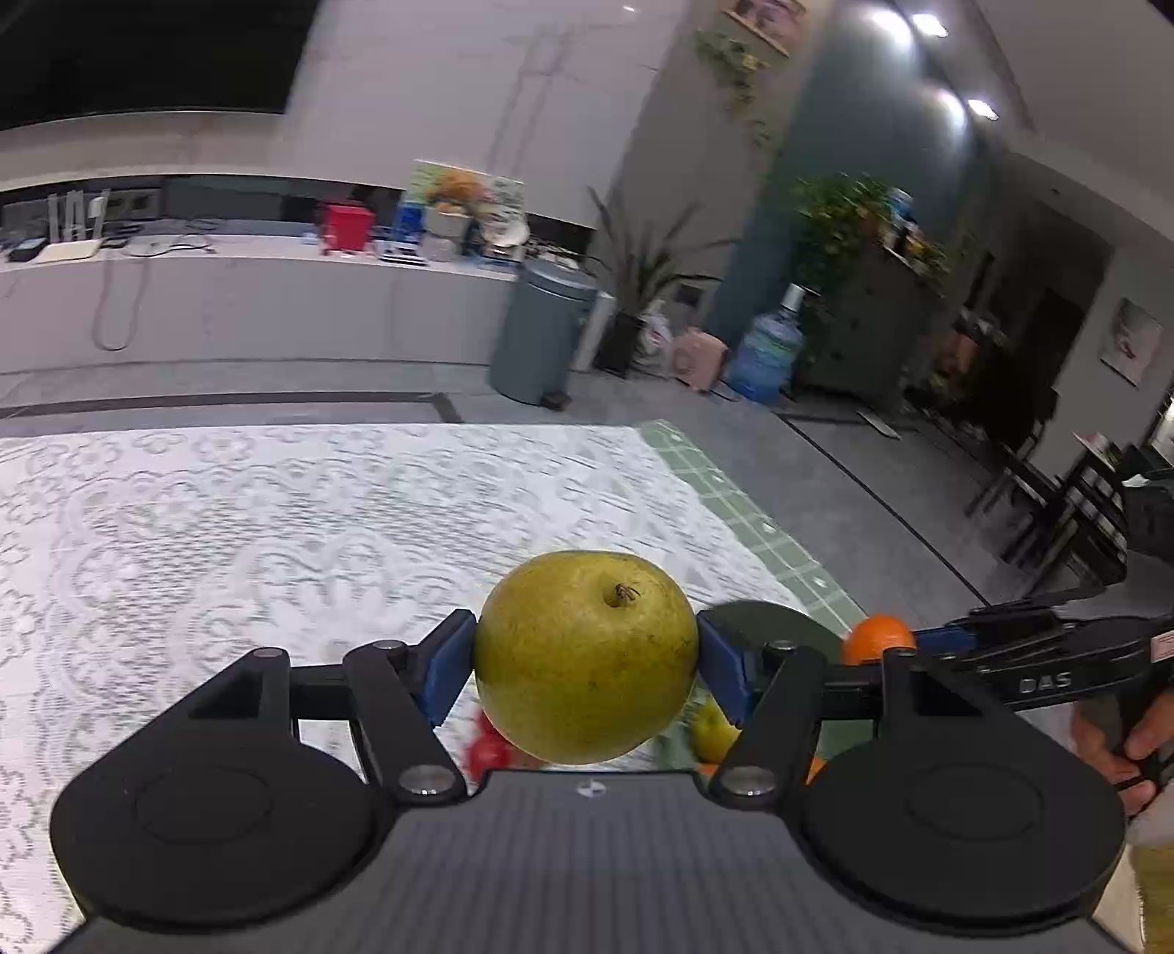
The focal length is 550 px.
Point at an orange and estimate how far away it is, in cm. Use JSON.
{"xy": [878, 634], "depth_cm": 23.1}
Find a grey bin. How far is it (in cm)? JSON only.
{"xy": [552, 299], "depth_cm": 147.4}
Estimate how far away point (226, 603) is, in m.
0.31
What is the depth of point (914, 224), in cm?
265.6
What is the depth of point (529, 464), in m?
0.59
